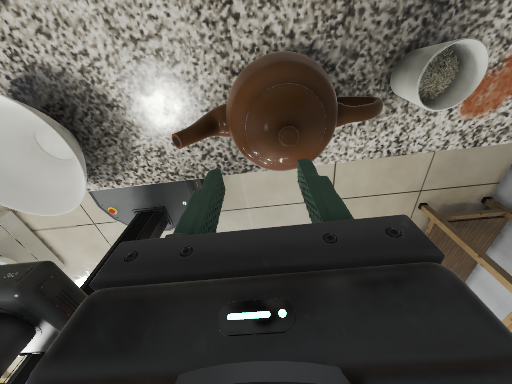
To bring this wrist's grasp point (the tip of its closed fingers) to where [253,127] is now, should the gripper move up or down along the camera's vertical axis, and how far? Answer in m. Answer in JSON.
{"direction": "up", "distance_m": 0.054}

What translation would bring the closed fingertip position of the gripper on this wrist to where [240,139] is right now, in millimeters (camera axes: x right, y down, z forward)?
(-21, -48, 74)

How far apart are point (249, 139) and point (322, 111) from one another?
0.264ft

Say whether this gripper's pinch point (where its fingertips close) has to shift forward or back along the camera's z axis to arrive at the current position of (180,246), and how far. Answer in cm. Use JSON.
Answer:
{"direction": "back", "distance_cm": 8.8}

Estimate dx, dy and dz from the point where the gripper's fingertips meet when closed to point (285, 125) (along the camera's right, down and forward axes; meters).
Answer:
(0.026, -0.053, 0.042)

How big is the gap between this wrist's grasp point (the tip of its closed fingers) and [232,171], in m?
0.224

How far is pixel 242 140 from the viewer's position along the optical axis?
9.33 inches

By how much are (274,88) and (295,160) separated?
0.080 m

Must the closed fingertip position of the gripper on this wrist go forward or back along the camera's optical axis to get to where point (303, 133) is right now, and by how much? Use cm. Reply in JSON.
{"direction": "forward", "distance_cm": 4.8}

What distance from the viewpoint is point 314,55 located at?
0.929ft

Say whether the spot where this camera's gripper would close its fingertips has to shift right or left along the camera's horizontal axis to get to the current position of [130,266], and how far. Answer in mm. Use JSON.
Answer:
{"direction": "left", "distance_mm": 46}

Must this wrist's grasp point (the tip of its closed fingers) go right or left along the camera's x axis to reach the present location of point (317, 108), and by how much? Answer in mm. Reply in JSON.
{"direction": "right", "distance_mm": 59}

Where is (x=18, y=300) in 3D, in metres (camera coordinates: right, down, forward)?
(-0.489, 0.223, 0.422)

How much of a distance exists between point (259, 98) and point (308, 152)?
0.079 meters

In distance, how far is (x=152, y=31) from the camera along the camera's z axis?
269mm

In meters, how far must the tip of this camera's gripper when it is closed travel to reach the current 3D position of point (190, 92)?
0.224

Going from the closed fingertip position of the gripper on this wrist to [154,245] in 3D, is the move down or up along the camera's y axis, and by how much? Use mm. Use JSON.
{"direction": "down", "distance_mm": 34}

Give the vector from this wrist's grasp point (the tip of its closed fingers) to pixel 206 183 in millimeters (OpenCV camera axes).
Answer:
(-37, 7, -22)

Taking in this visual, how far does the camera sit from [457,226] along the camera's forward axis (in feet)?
4.198

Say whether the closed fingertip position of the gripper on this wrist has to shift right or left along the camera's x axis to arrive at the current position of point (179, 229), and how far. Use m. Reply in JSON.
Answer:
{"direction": "left", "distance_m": 0.042}
